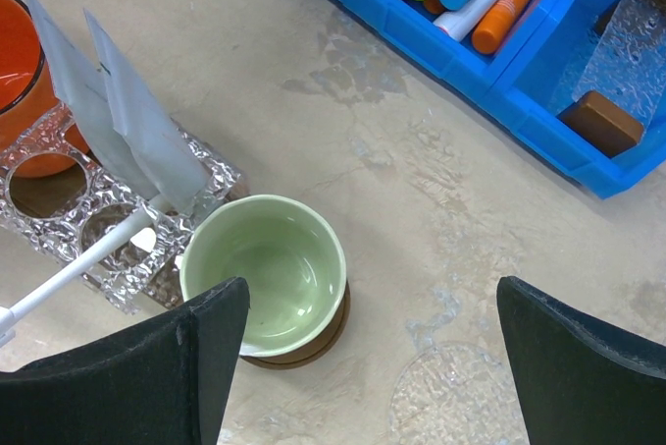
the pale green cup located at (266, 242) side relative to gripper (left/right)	Left
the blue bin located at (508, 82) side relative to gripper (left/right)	Right
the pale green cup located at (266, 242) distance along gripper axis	10.8 cm
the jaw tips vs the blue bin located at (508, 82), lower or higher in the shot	Lower
